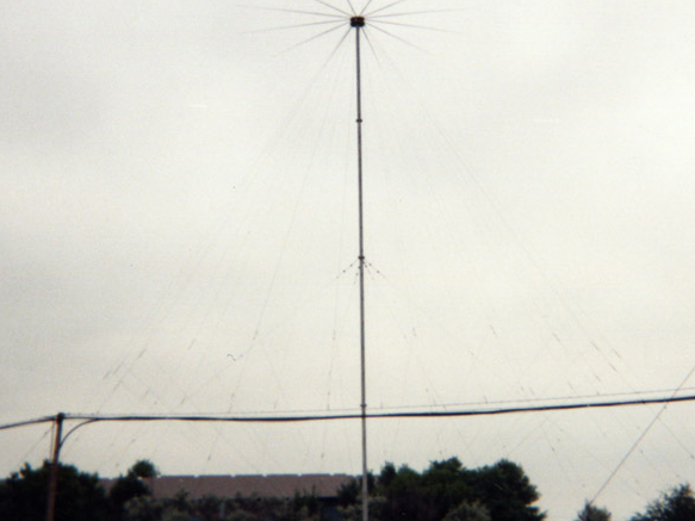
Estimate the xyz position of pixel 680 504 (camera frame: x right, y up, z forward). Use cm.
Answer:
(2020, -1486, 4755)

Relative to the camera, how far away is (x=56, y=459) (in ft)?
61.1

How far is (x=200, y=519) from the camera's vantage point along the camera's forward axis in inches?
1902

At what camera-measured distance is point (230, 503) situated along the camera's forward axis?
51831 mm

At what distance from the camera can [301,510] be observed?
45935 millimetres

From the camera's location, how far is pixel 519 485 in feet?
184

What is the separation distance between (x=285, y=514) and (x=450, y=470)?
47.3 feet

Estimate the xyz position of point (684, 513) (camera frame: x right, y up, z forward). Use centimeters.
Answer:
(2037, -1527, 4729)

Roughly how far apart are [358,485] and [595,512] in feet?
72.7

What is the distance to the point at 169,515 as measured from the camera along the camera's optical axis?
149 ft

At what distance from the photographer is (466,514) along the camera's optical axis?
41.2 m

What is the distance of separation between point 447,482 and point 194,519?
16.5 meters

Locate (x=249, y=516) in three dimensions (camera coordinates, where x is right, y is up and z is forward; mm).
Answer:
(-5860, -15506, 48341)

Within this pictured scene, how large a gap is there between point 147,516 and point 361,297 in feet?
88.6

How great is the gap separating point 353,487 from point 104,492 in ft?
53.1

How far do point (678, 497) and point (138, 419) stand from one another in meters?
38.6

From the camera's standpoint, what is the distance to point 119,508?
44.4 m

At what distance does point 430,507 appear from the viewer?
150 ft
